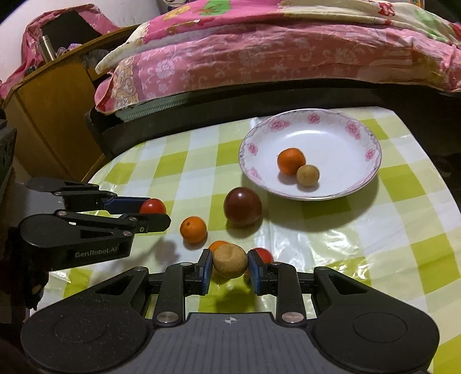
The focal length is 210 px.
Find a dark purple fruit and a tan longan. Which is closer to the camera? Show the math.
Dark purple fruit: pixel (243, 206), depth ≈ 22.3 cm
Tan longan: pixel (230, 260), depth ≈ 13.7 cm
Compare the depths: 13.7 < 22.3
Closer: tan longan
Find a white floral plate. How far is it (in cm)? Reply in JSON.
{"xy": [357, 144], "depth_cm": 25.0}
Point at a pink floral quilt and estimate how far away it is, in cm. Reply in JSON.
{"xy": [259, 55], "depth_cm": 29.6}
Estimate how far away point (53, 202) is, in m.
0.13
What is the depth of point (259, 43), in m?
0.28
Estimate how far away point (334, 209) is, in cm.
22.1
